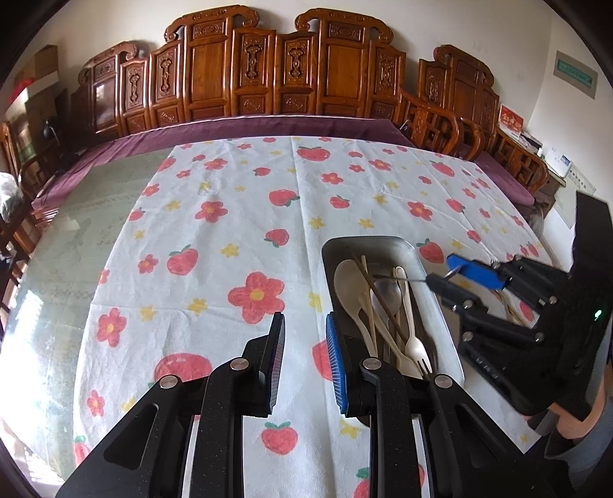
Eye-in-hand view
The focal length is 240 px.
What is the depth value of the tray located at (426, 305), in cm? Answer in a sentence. In this image, the depth of the tray located at (426, 305) is roughly 24.5 centimeters.
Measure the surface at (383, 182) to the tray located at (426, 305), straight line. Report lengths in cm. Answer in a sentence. Measured point to point, the surface at (383, 182) and the tray located at (426, 305) are 31.0 centimeters apart.
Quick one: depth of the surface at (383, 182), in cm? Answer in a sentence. In camera coordinates, the surface at (383, 182) has a depth of 46.3 centimeters.
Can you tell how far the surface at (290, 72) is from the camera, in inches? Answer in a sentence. The estimated depth of the surface at (290, 72) from the camera is 35.5 inches.
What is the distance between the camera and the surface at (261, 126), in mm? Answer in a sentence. Along the camera's viewing axis, the surface at (261, 126) is 888 millimeters out.
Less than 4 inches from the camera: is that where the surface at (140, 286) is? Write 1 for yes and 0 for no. 0
